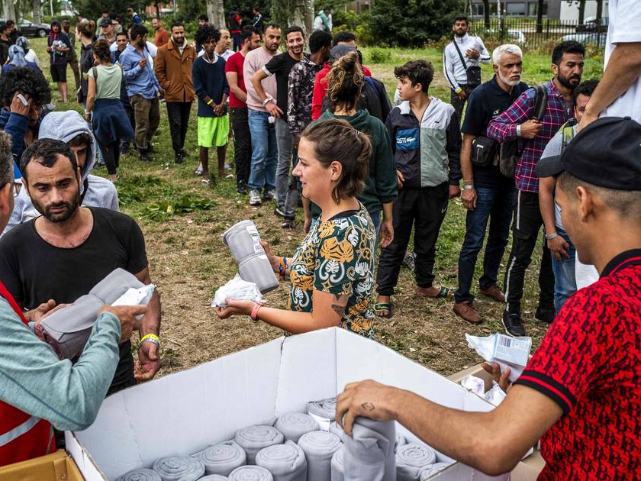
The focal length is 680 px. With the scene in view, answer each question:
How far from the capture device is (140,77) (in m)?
10.7

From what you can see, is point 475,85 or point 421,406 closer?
point 421,406

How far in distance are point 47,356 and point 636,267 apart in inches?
58.6

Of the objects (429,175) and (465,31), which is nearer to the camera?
(429,175)

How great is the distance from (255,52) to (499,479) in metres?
7.14

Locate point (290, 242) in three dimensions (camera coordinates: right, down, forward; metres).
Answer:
(-0.33, 0.02, 7.38)

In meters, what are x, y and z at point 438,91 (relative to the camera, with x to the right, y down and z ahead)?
(2.66, -3.38, 15.68)

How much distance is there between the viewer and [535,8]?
68.4 metres

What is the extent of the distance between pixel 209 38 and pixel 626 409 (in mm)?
8913

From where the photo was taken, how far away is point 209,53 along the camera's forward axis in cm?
966

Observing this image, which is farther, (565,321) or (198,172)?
(198,172)

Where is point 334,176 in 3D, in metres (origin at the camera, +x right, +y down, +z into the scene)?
(0.06, -0.29, 3.06)

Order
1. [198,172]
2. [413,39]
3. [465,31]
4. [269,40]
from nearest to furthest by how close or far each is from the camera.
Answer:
[269,40] < [198,172] < [465,31] < [413,39]

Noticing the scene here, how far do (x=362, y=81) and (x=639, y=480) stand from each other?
159 inches

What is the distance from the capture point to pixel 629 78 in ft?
9.95

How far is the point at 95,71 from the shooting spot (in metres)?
9.47

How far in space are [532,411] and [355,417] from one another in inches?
18.7

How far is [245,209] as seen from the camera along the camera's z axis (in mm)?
8510

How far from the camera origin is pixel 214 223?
8126mm

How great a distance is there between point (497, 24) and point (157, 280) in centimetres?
3123

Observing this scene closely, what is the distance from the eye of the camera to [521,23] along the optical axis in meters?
38.2

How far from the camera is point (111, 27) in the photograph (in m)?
13.4

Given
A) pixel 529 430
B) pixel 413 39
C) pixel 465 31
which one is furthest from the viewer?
pixel 413 39
